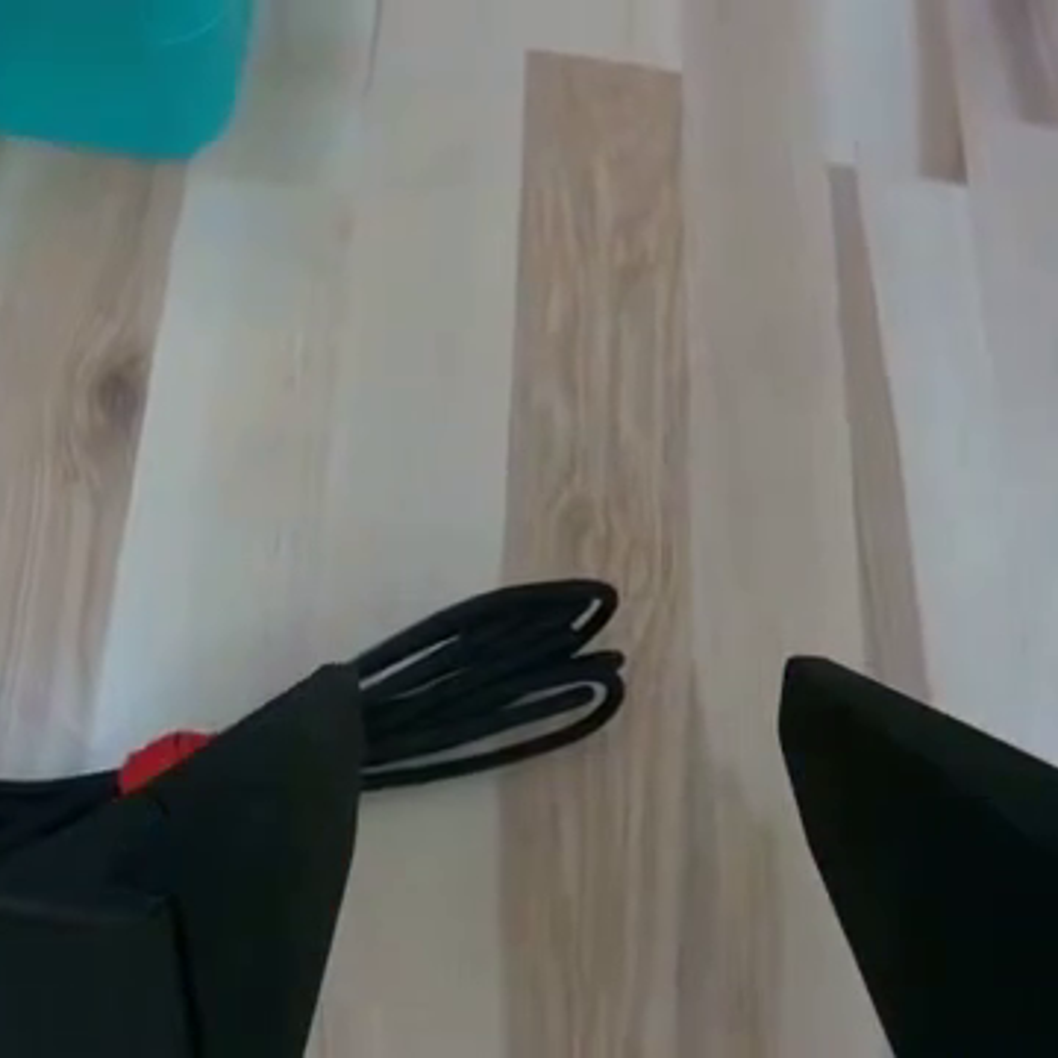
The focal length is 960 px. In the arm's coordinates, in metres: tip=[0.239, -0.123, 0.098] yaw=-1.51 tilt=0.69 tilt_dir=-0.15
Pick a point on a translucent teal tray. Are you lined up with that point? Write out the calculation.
Translucent teal tray: at (107, 74)
Where the gripper would land if it went straight down: (457, 777)
Gap right in the picture ≈ -0.084 m
Gap up in the picture ≈ 0.152 m
Picture right, in the arm's axes = (cos(yaw), sin(yaw)) = (cos(-1.51), sin(-1.51)) = (0.061, -0.998)
Picture up, in the arm's axes = (-sin(yaw), cos(yaw)) = (0.998, 0.061)
Move = gap right × picture right + gap up × picture up = -0.084 × (0.061, -0.998) + 0.152 × (0.998, 0.061) = (0.147, 0.093) m
New position = tip + move = (0.239, -0.123) + (0.147, 0.093) = (0.386, -0.030) m
Length of the move = √(0.147² + 0.093²) = 0.174 m
Lined up (within 0.02 m)? 0.174 ≥ 0.02, so no
